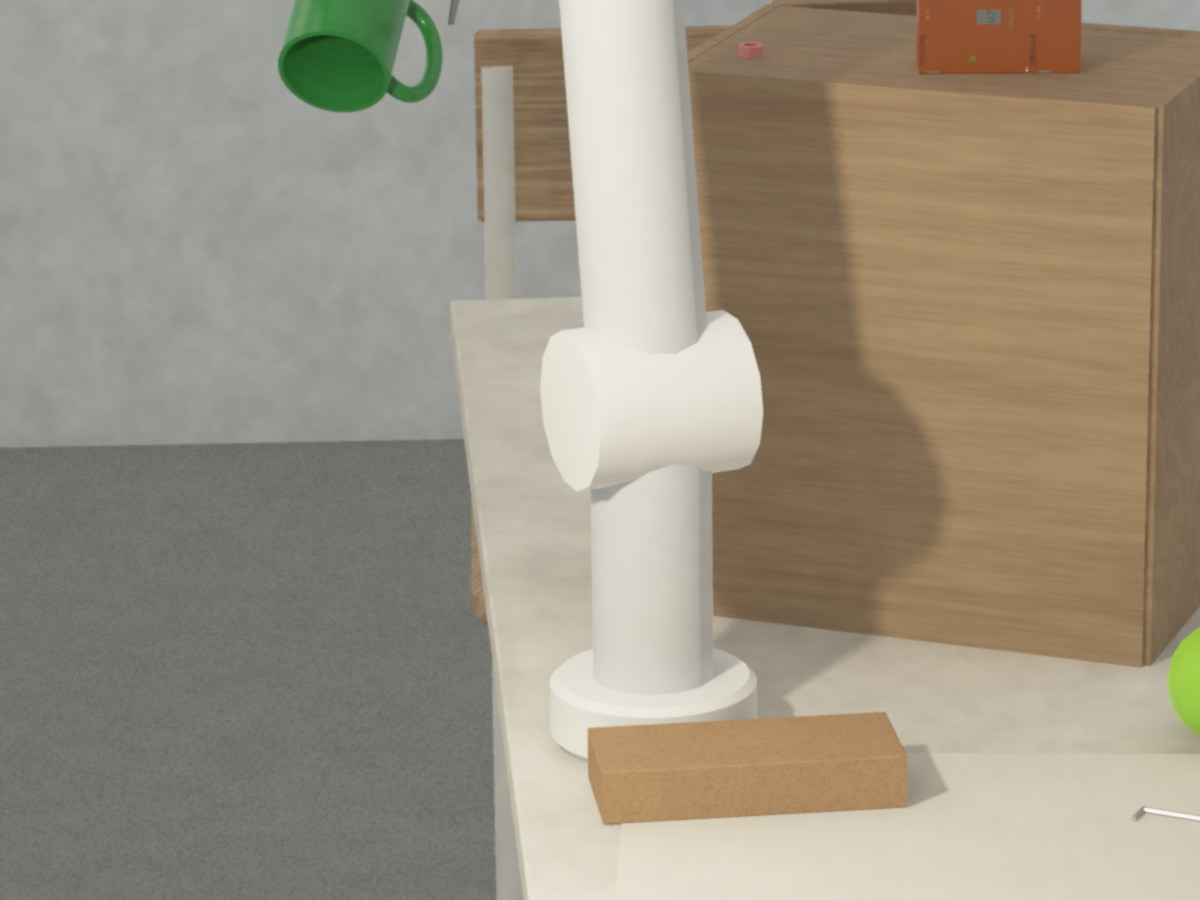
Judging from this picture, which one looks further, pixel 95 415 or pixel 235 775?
pixel 95 415

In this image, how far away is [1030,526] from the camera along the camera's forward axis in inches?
107.08

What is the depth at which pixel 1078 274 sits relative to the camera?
2666 millimetres

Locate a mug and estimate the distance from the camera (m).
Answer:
(354, 52), 2.928 m

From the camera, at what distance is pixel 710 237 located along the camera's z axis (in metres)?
2.741

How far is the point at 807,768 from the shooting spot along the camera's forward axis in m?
2.511

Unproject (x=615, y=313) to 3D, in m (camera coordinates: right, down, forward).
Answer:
(0.008, -0.070, 2.535)

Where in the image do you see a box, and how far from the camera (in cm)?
(746, 767), 250.7 cm

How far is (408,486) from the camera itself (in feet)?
19.206

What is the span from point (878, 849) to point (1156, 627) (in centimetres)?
32.1

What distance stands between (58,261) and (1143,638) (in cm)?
338.7

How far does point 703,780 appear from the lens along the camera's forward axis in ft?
8.222

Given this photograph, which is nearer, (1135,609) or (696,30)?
(1135,609)

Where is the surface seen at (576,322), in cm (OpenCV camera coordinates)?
(-1.6, -8.8, 338.3)

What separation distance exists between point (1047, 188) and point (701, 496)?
26.8 cm

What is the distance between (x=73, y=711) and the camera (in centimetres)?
514.6

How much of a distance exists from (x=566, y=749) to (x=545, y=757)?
0.48 inches

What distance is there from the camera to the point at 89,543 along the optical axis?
18.592 feet

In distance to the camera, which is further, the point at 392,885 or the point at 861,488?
the point at 392,885
